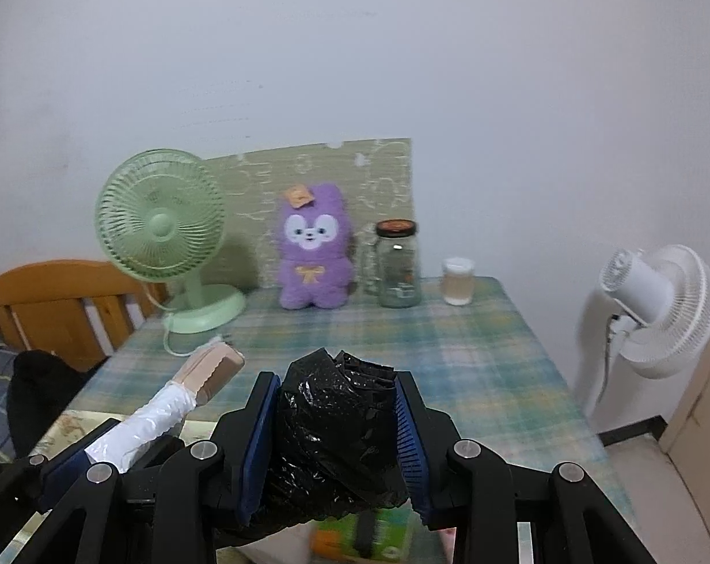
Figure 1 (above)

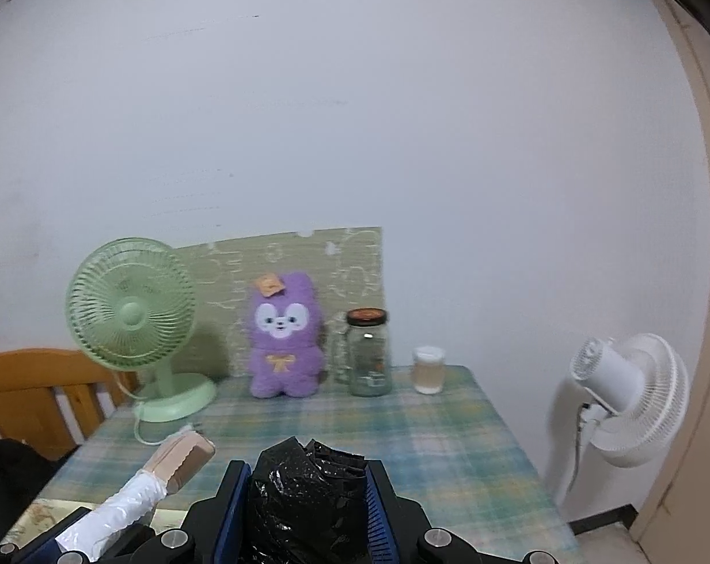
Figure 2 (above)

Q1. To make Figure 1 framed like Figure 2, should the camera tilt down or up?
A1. up

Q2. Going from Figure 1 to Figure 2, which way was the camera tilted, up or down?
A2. up

